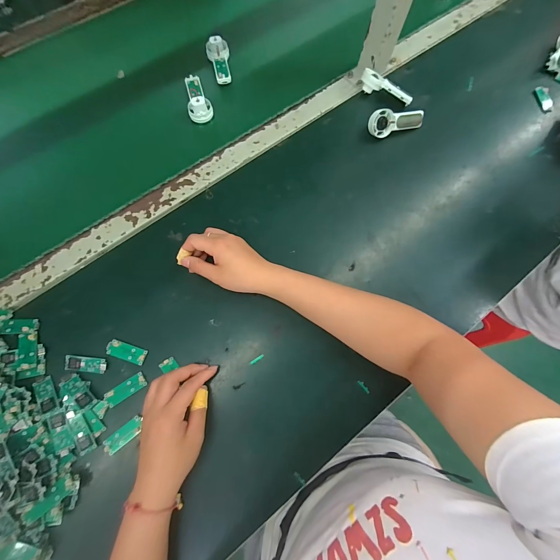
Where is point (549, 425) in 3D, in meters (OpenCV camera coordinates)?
(0.180, 0.097, 0.188)

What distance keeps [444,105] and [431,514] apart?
57.3 centimetres

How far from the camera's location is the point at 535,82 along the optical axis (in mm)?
514

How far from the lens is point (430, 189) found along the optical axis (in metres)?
0.442

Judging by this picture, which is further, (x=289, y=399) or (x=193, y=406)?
(x=289, y=399)

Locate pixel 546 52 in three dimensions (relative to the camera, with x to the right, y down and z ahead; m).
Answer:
(0.504, -0.430, 0.531)

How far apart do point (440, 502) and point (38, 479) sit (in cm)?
39.5

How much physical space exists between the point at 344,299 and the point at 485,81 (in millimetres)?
498

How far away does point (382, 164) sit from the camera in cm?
44.8

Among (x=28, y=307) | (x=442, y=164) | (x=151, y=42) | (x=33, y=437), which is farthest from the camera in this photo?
(x=151, y=42)

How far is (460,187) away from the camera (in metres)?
0.439

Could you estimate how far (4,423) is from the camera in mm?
311

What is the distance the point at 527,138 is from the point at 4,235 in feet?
2.821

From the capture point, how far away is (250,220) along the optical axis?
421 mm

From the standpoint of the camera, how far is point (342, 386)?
0.363m

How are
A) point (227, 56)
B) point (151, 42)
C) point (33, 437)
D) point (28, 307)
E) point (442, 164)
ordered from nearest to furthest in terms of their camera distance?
point (33, 437) < point (28, 307) < point (442, 164) < point (227, 56) < point (151, 42)

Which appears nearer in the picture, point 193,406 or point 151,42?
point 193,406

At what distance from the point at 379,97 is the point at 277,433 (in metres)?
0.541

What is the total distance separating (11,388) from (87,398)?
3.38 inches

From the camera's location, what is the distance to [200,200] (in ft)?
1.407

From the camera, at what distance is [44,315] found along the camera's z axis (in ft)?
1.233

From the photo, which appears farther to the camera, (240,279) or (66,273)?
(66,273)

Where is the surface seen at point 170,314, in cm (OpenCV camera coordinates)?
(-14.9, 4.7, 38.4)
